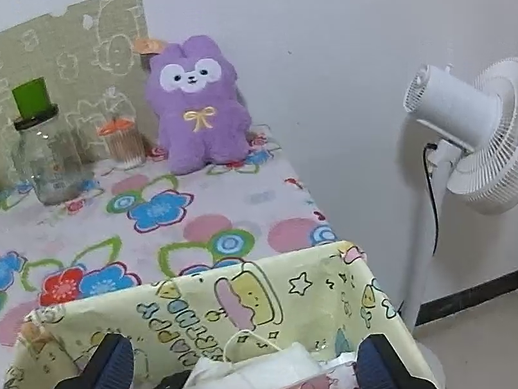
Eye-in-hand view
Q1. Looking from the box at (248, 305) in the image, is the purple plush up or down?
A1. up

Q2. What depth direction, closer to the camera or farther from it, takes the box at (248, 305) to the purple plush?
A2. farther

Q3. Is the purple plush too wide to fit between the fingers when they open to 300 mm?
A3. Nope.

